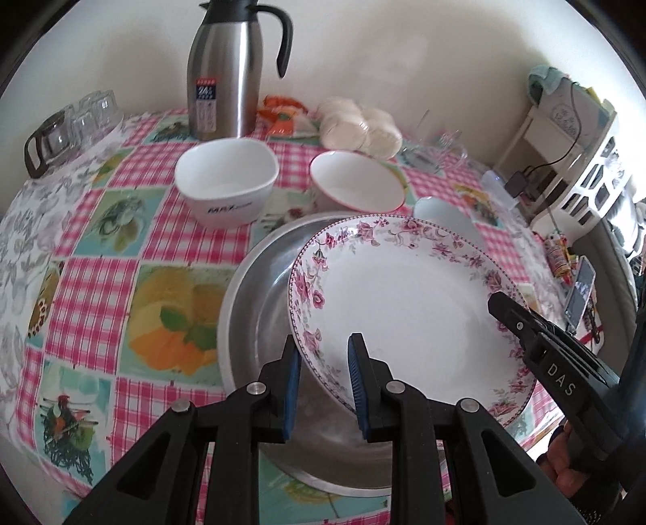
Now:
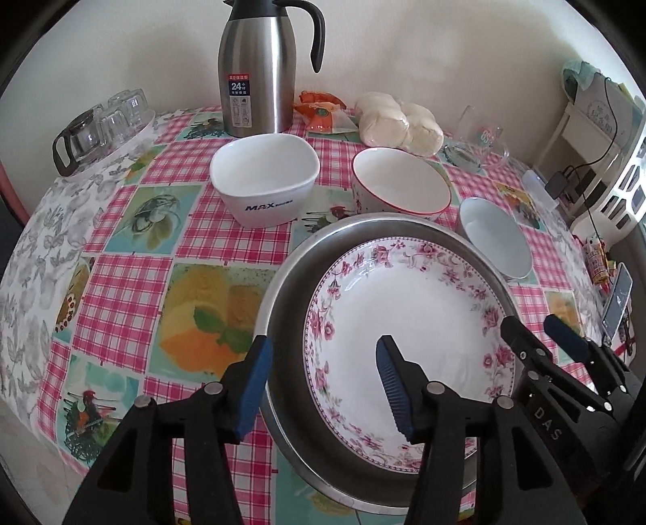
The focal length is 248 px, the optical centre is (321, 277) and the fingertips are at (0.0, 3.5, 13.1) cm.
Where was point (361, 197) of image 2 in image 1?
[317, 198]
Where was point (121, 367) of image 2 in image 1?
[93, 369]
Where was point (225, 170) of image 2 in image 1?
[189, 173]
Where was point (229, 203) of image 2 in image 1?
[192, 206]
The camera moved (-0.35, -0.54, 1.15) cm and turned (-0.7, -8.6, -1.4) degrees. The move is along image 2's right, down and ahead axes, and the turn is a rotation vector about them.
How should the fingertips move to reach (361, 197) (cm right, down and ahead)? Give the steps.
Match in image 1: (317, 198)
Lens distortion: small
Corrected for the turn = (317, 198) rotated by (0.7, 8.6, 1.4) degrees = (356, 194)
Disparity in x = 356 - 361 = -5 px, too small to triangulate
Depth: about 23.1 cm
Right of the camera: about 3.8 cm
Down from the camera: about -7.8 cm
Offset = (right, down, depth) - fingertips = (3.8, -7.8, 23.1) - (0.0, 3.5, 13.1) = (3.8, -11.3, 10.0) cm
Between the fingers? no
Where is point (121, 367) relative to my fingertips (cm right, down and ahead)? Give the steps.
Match in image 1: (93, 369)
Lens distortion: too large to triangulate
Depth: about 16.4 cm
Right of the camera: about -18.7 cm
Down from the camera: about 8.4 cm
Offset = (right, down, depth) - fingertips = (-18.7, 8.4, 16.4) - (0.0, 3.5, 13.1) = (-18.7, 4.9, 3.3) cm
Between the fingers? no
